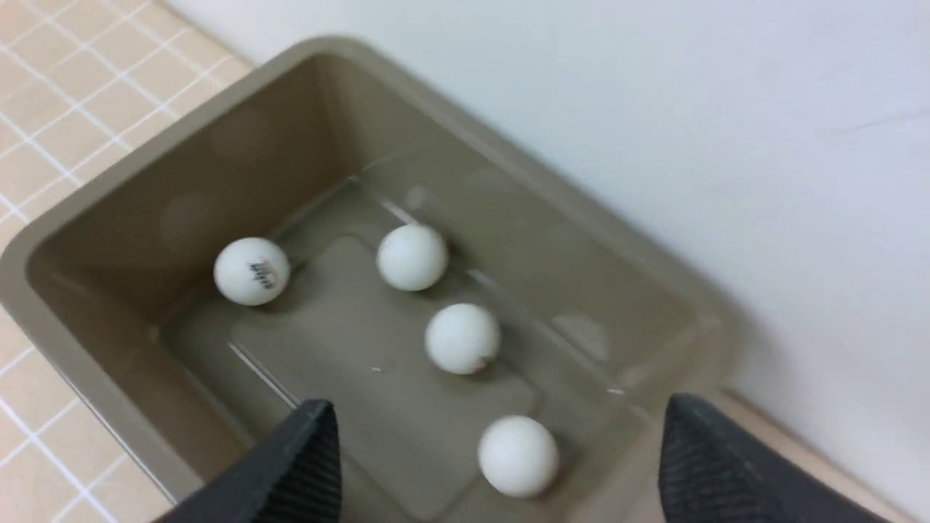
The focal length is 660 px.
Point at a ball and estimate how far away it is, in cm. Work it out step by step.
Pixel: (250, 267)
Edges: (251, 237), (251, 305)
Apparent size = 305 − 237 = 68 px
Physical size ≈ 4.0 cm
Depth = focal length × physical size / apparent size = 660 × 4.0 / 68 = 38.8 cm
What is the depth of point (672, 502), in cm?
11.2
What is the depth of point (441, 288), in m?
0.413
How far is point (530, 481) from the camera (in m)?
0.337
